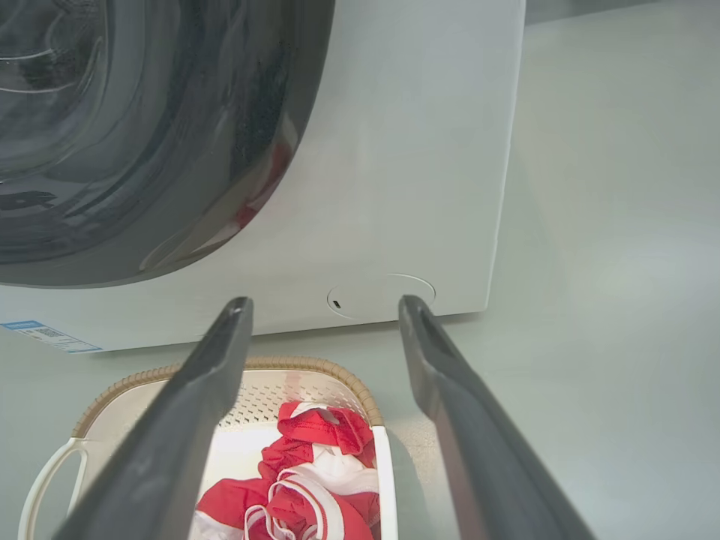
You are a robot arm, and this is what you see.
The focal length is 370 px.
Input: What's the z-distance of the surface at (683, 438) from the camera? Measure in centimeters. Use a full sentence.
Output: The estimated depth of the surface at (683, 438) from the camera is 33.2 centimeters.
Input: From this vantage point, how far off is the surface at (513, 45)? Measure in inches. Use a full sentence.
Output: The z-distance from the camera to the surface at (513, 45) is 7.7 inches.
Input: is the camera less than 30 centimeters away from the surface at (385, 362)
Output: No.
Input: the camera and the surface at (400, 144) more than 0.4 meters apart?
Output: No.
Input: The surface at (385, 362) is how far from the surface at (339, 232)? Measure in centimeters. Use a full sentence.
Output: Measured point to point, the surface at (339, 232) and the surface at (385, 362) are 21.2 centimeters apart.
